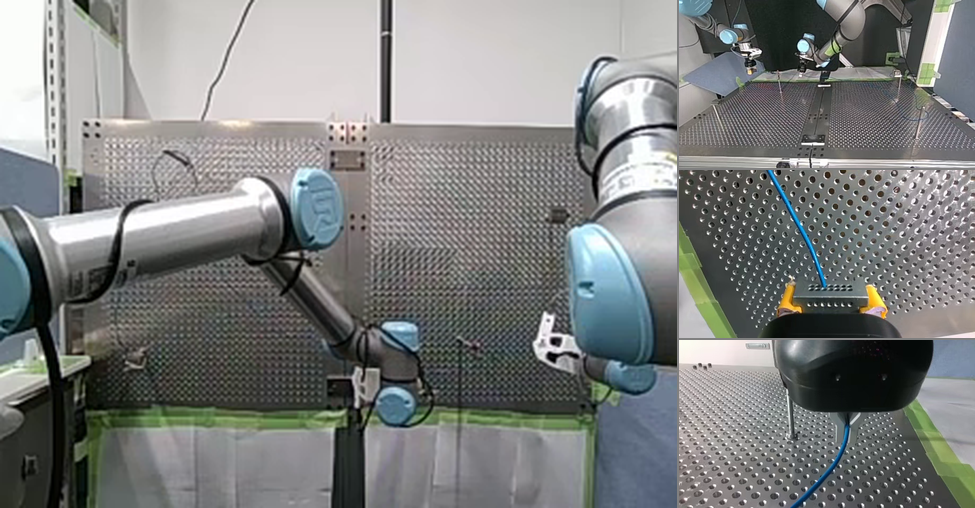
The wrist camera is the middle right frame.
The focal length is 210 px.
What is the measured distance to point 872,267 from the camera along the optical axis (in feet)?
1.034

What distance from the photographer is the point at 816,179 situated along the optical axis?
10.61 inches

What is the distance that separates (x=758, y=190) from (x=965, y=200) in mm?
268

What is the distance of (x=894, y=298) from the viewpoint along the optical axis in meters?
0.335

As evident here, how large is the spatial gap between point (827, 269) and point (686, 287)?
24.5cm

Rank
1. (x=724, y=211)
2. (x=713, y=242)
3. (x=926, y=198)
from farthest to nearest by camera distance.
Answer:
1. (x=713, y=242)
2. (x=724, y=211)
3. (x=926, y=198)

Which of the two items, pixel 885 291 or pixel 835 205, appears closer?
pixel 835 205

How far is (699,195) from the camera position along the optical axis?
11.46 inches

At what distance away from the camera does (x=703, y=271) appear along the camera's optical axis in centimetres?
34.1

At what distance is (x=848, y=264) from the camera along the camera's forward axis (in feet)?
1.039

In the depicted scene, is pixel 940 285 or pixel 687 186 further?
pixel 940 285

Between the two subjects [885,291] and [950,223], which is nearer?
[950,223]

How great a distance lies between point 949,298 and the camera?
32.8 centimetres

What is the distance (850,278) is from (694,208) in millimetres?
247

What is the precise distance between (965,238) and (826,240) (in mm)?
190

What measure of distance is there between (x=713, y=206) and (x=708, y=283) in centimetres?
13.4

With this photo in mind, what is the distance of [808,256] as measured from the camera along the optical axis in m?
0.321

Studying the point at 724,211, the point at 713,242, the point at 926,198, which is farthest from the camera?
the point at 713,242

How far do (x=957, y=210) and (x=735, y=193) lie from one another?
0.294 metres

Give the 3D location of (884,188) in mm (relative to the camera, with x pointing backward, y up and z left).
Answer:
(-269, 90, -72)

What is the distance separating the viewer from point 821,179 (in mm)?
269

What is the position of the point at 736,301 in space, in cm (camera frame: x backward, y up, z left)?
(-36.2, -7.2, 15.7)

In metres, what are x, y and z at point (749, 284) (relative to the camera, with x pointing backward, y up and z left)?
(-0.345, -0.040, 0.129)
